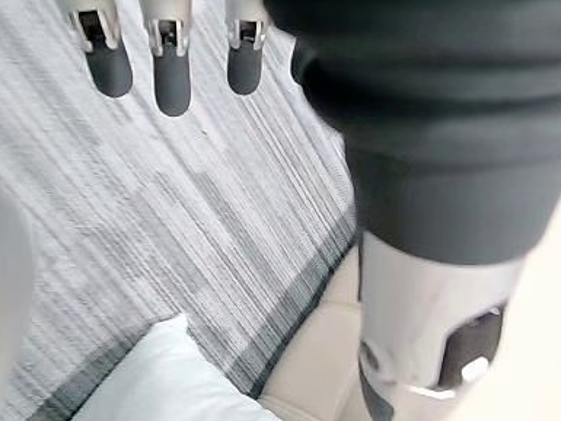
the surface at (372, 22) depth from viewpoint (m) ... 0.055
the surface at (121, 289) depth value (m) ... 0.605
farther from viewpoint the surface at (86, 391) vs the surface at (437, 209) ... surface at (86, 391)
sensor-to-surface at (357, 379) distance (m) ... 0.672
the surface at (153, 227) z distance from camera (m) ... 0.641
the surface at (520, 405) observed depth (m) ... 0.581
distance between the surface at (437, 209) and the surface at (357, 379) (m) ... 0.658
